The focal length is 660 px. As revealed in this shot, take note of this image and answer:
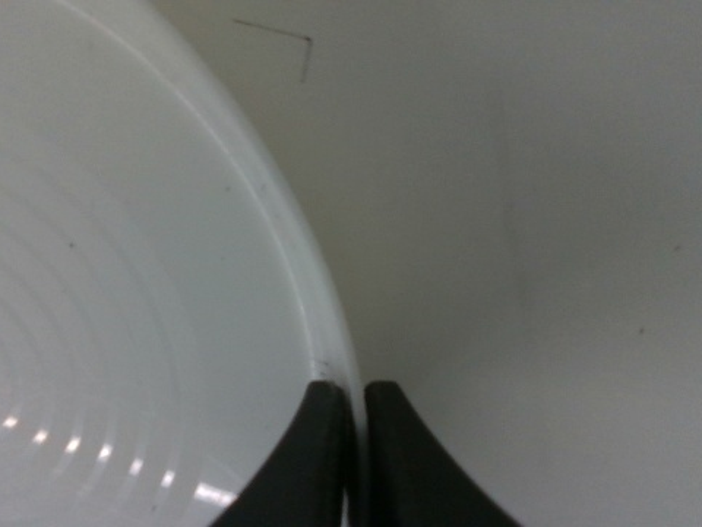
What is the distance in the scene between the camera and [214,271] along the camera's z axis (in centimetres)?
12.1

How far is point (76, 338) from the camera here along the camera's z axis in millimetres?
129

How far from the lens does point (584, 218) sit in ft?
0.372

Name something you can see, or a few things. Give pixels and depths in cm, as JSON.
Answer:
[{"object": "white bowl", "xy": [38, 278], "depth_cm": 12.6}]

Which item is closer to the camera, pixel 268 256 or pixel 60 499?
pixel 268 256

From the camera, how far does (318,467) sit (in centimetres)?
8.8

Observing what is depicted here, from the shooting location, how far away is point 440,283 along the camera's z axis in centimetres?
12.1

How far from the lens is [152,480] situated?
13.7cm

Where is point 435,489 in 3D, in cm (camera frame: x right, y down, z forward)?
(1.0, 2.8, 8.2)

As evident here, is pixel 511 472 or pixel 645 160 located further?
pixel 511 472

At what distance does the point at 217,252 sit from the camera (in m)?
0.120

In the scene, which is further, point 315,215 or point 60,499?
point 60,499

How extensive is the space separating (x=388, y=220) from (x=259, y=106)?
0.030 m

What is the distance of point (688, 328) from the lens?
0.385 feet

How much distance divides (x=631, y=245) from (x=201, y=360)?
8.0cm

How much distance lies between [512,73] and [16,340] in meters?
0.107

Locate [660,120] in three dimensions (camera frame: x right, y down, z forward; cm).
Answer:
(4.8, -2.2, 10.7)
